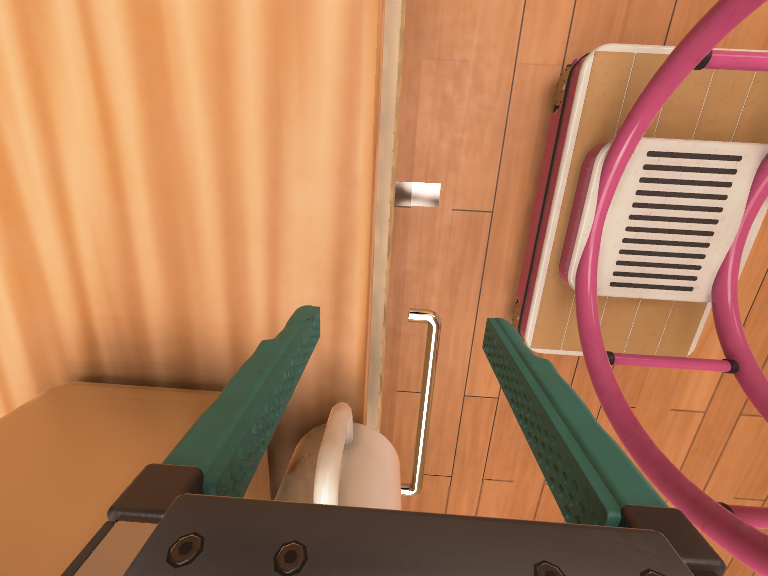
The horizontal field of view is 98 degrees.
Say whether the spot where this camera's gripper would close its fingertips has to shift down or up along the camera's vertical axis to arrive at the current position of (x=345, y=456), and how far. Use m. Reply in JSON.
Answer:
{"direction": "down", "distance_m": 0.077}

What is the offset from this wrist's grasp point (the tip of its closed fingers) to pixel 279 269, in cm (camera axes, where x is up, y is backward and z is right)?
(3.0, -2.6, -6.9)

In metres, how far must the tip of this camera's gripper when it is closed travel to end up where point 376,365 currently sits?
0.13

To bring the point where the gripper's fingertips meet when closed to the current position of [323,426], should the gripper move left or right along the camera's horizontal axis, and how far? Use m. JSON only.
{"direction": "left", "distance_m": 0.048}

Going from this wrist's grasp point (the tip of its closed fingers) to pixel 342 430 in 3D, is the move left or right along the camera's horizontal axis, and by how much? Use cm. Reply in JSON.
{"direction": "left", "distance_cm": 2.9}

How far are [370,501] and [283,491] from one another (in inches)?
1.94

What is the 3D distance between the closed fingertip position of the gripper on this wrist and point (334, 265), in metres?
0.05

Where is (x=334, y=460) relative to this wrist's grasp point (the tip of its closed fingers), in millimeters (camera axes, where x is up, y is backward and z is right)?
(-57, 18, -31)

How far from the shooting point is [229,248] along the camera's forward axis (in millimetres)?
190

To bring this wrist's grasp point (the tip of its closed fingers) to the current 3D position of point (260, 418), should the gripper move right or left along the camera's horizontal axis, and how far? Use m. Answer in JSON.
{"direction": "left", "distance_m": 0.043}

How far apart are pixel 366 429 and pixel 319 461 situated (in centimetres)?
7.2

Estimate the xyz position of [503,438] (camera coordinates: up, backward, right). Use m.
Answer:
(-0.604, -1.350, 0.480)

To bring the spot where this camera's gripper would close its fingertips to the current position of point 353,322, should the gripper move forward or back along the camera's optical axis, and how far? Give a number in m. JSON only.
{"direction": "forward", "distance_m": 0.035}

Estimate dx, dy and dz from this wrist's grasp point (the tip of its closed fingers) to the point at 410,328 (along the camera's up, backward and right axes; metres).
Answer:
(-0.126, -1.044, 0.087)

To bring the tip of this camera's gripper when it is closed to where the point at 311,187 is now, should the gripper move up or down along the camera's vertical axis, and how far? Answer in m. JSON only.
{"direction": "up", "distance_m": 0.072}

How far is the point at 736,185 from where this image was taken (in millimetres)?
767

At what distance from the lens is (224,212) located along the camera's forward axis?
18.3 centimetres

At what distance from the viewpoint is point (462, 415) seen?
4.340 feet

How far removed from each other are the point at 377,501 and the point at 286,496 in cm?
4.8

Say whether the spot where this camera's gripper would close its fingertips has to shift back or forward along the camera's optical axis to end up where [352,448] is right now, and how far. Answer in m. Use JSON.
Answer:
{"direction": "forward", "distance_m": 0.033}
